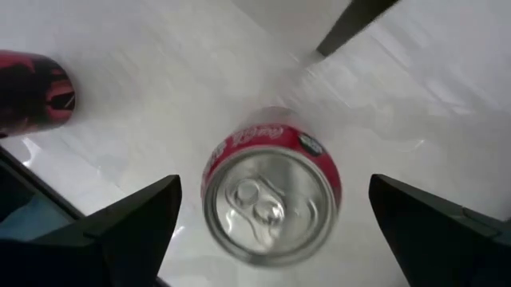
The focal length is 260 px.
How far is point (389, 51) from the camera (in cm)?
19.8
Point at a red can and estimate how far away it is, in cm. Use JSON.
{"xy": [271, 200], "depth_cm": 10.8}
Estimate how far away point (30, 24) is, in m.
0.225
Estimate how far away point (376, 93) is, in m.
0.206
